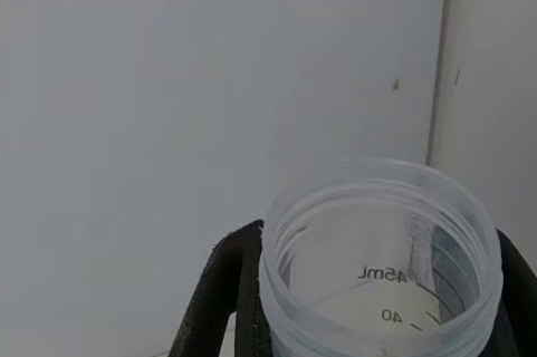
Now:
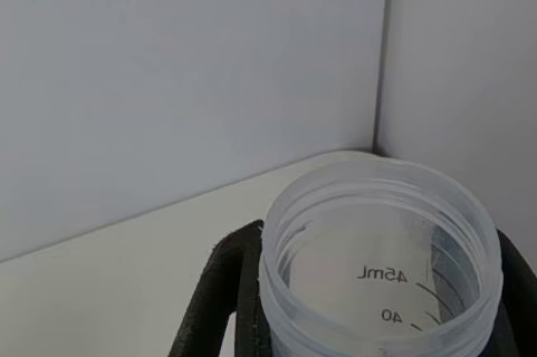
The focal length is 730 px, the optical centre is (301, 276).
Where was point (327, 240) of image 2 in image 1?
moved
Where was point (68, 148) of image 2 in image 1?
[178, 285]
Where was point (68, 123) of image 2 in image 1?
[181, 268]
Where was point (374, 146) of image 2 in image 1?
hidden
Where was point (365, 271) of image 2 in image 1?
moved
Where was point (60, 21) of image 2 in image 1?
[184, 201]
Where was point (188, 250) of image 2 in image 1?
out of view
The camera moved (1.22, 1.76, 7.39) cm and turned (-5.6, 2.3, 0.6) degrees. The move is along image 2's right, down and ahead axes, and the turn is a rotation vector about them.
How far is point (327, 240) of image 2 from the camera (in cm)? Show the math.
Same point in image 1: it moved, so can't triangulate
Depth by eye ≈ 11.9 cm
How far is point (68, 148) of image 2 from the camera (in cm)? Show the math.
Same point in image 1: (178, 285)
Lens distortion: small
With the camera's turn undone = (178, 285) rotated by (5.6, -2.3, -0.6) degrees = (147, 215)
Parallax in x = 147 − 68 = 79 px
Pixels from centre = 147 − 301 = -154 px
Depth = (focal length × move right − pixels from centre × move ahead) ÷ parallax = (730 × 1.22 − (-154) × 7.39) ÷ 79 = (890.6 − (-1138.06)) ÷ 79 = 2028.66 ÷ 79 = 25.7 cm
